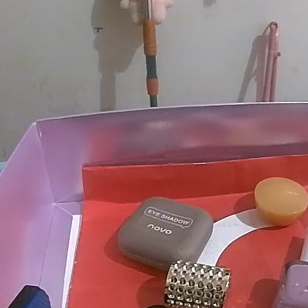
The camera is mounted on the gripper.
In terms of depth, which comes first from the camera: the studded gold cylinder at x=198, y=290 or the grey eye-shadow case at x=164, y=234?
studded gold cylinder
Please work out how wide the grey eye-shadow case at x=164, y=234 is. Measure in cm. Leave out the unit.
4.8
